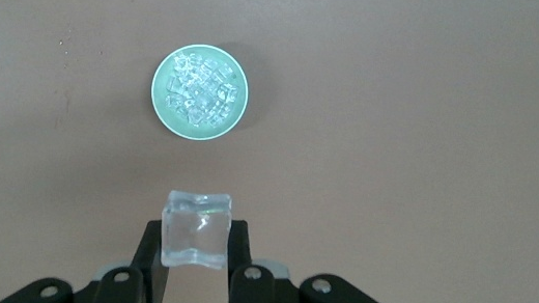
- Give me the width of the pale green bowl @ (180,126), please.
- 13.9 centimeters
